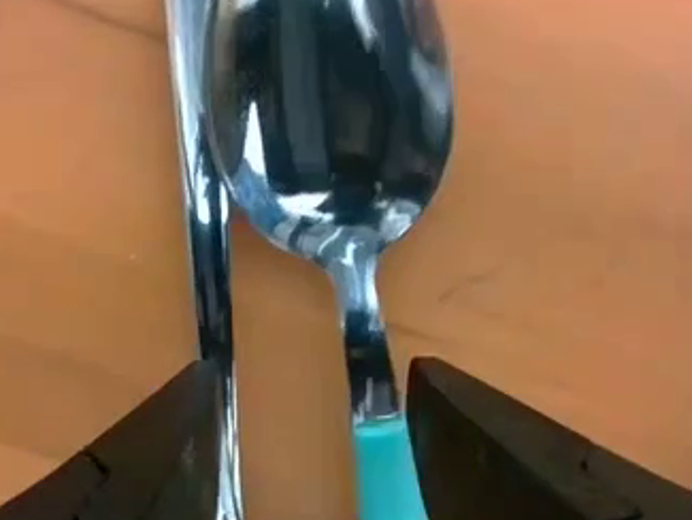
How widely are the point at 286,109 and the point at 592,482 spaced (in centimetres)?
6.7

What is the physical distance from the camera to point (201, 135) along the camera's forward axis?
0.117 meters

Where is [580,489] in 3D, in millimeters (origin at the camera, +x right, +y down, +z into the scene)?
(23, 22, 70)

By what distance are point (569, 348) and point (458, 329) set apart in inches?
0.80

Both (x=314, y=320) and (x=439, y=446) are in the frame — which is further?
(x=314, y=320)

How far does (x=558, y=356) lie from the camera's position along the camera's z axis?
0.131m

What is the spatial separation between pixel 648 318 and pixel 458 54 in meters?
0.058

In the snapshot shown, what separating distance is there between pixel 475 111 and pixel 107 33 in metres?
0.064

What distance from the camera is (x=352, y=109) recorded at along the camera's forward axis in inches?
4.28

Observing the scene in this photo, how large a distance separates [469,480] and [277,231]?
4.8 centimetres

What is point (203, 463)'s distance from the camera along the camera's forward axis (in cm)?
8.4

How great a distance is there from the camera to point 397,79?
0.359 ft

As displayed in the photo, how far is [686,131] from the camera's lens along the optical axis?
0.407ft

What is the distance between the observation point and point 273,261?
0.125 metres

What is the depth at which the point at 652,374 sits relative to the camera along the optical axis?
0.435 feet

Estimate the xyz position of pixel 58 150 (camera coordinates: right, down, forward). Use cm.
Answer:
(-5.0, -1.9, 11.7)

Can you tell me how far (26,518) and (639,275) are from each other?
108 mm

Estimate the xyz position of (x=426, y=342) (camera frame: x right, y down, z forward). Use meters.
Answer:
(0.014, 0.015, 0.129)

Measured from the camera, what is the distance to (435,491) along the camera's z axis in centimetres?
10.4

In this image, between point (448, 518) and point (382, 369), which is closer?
point (448, 518)
